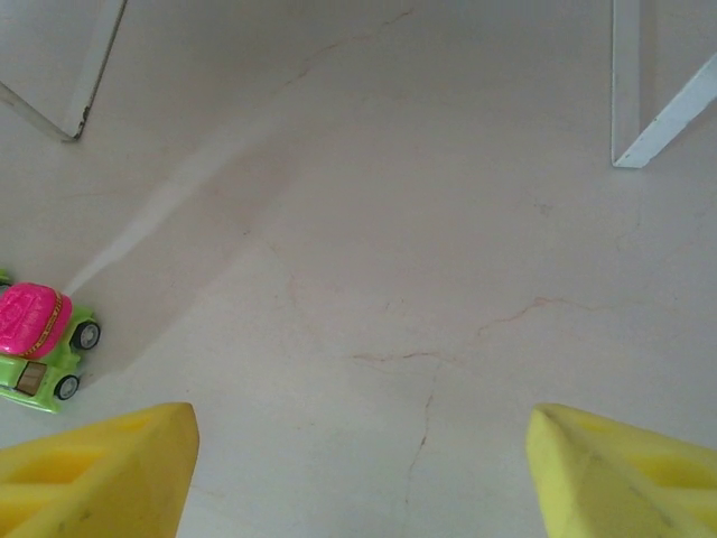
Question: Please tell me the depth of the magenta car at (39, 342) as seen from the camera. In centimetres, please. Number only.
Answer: 17.6

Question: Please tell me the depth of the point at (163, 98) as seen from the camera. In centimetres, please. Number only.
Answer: 23.8

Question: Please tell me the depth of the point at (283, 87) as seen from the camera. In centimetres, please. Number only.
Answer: 23.0

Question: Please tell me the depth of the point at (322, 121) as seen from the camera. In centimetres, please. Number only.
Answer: 22.2

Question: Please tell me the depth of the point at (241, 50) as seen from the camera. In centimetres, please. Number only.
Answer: 24.0

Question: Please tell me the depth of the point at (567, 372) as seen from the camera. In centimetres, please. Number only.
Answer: 17.7

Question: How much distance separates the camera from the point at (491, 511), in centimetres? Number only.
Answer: 16.8

